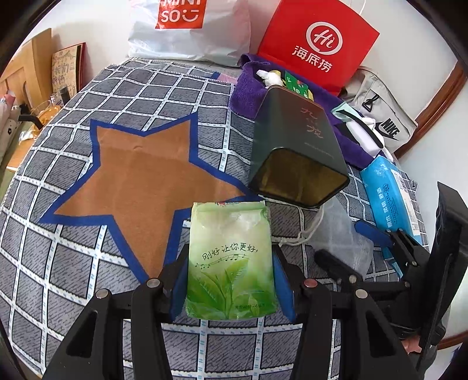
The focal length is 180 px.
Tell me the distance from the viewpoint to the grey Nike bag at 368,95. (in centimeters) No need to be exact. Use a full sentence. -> The distance from the camera to the grey Nike bag at 368,95 is 31 centimeters.
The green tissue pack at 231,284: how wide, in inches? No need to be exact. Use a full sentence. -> The breadth of the green tissue pack at 231,284 is about 2 inches.
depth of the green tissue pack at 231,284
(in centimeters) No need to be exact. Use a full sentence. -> Relative to the camera, the green tissue pack at 231,284 sits at a depth of 10 centimeters.
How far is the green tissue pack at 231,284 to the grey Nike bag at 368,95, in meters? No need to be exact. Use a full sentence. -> The straight-line distance between the green tissue pack at 231,284 and the grey Nike bag at 368,95 is 0.55 meters.
